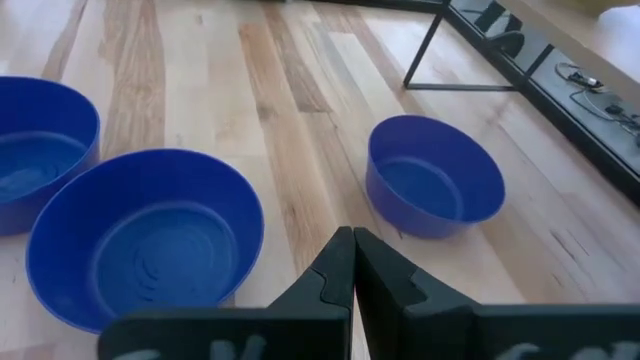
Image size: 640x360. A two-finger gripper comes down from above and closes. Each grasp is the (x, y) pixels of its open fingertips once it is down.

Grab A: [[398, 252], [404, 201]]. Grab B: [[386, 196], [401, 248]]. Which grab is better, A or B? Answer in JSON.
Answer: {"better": "A", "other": "slips"}

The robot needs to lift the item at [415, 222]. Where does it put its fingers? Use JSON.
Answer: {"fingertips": [[403, 262], [425, 207]]}

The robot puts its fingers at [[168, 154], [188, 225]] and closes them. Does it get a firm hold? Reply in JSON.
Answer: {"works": true}

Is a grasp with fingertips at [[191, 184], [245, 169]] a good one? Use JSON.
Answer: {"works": false, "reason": "finger_hits_object"}

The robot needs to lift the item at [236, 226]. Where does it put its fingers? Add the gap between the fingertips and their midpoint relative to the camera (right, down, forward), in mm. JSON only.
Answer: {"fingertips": [[208, 227], [265, 208]], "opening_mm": 42, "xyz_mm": [-59, 26, 227]}

